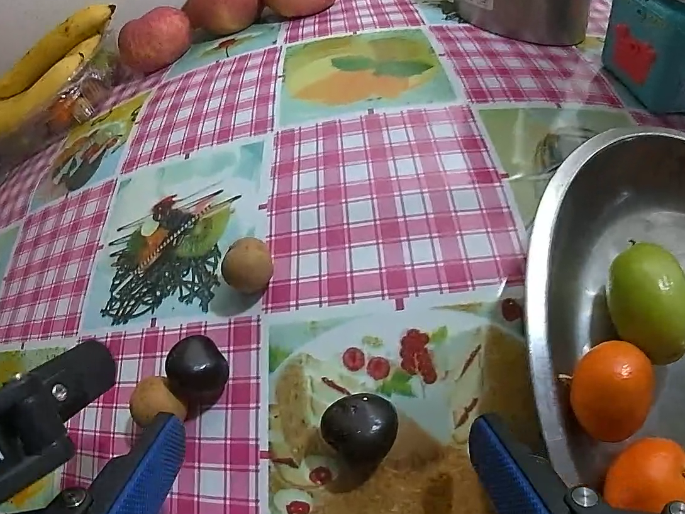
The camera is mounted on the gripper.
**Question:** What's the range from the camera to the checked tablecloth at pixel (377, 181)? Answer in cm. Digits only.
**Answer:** 18.4

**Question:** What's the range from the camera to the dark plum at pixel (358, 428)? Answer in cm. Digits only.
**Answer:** 12.4

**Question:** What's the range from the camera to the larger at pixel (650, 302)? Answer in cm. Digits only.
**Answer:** 10.2

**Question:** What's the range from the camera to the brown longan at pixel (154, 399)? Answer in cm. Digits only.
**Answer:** 14.2

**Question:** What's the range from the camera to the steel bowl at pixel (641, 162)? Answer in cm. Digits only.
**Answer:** 13.4

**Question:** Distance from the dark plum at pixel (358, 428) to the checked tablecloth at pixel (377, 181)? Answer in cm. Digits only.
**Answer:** 12.1

